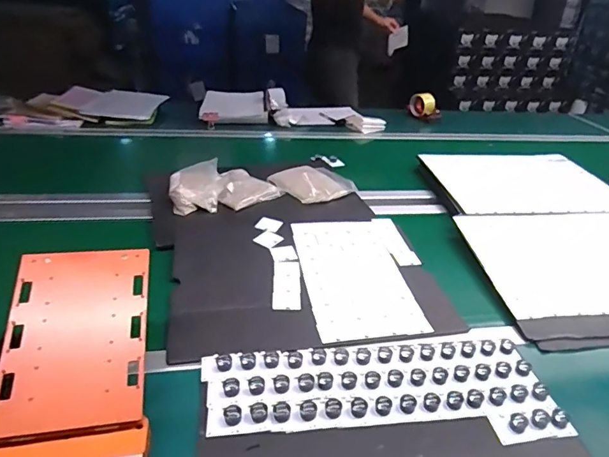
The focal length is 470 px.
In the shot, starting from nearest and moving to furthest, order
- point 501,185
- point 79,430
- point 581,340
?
point 79,430 < point 581,340 < point 501,185

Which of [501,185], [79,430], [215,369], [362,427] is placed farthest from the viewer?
[501,185]

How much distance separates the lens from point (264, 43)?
2485 mm

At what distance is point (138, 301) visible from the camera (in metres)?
0.64

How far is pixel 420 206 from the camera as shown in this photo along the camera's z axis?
114.1 cm

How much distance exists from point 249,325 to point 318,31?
1.52 m

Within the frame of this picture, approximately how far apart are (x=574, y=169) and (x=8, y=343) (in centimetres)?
136.0

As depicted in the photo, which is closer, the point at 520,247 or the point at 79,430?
the point at 79,430

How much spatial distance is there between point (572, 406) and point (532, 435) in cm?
10.5

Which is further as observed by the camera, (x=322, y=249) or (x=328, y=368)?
(x=322, y=249)

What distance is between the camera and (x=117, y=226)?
3.412 feet

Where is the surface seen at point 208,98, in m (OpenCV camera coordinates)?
(-0.345, -0.468, 1.705)

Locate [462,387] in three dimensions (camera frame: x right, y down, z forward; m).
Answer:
(0.229, 0.232, 0.671)

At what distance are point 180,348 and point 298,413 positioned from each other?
8.25 inches

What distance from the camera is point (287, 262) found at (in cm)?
90.7

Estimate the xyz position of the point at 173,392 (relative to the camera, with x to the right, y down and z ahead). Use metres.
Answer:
(-0.178, 0.223, 0.644)

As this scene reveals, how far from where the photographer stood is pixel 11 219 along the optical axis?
100.2 cm

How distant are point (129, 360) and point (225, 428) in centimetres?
14.6

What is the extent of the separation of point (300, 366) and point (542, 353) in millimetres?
397

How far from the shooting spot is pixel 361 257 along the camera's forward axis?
945 mm

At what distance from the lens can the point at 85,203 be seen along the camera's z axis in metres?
1.07

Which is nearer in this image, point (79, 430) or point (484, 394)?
point (79, 430)

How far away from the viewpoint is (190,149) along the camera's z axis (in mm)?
1505
